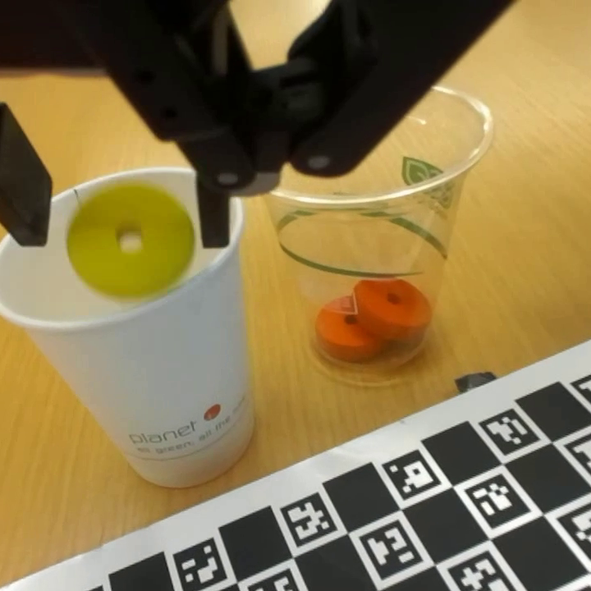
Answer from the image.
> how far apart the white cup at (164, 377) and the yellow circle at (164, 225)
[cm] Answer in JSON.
{"answer_cm": 4.8}
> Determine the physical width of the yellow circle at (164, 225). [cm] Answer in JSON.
{"answer_cm": 3.9}
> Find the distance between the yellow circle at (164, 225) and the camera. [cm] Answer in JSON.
{"answer_cm": 18.5}
